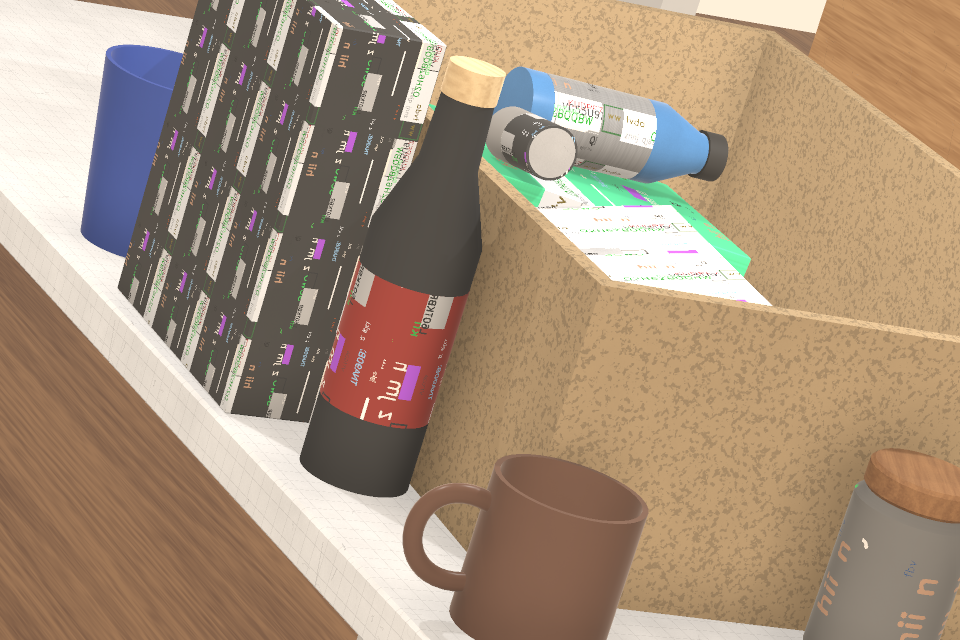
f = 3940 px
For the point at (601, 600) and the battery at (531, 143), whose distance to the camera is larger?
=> battery at (531, 143)
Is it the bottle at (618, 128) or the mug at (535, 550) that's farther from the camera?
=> bottle
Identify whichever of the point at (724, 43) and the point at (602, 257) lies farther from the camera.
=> point at (724, 43)
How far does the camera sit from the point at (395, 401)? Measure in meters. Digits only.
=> 2.04
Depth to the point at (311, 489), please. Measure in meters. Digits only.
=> 2.05
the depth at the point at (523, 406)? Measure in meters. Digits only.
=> 1.99
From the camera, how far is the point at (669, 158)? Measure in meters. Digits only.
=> 2.40
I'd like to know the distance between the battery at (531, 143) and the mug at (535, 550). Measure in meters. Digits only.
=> 0.45
